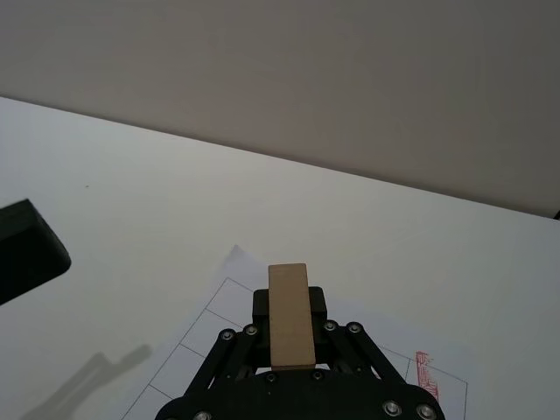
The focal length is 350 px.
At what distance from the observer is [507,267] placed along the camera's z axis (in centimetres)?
31.1

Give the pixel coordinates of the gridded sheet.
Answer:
(202, 351)

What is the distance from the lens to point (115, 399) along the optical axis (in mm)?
232

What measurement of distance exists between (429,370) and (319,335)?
0.145 m

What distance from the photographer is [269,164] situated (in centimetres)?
41.7

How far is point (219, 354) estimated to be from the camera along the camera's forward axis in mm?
143

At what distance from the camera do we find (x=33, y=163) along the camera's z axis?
408mm

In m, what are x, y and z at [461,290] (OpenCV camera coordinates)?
(0.159, 0.069, 0.295)

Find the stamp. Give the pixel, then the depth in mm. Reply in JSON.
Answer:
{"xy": [290, 316], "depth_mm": 158}

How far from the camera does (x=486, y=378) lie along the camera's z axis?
24.6 centimetres

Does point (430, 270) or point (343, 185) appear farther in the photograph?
point (343, 185)

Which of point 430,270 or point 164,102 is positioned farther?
point 164,102

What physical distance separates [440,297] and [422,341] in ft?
0.152

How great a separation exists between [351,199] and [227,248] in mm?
145

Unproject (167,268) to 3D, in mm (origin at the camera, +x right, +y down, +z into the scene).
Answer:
(-99, 52, 311)

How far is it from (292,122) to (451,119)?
0.170 meters

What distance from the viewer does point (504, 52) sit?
0.951ft

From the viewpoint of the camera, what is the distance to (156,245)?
32.9 cm
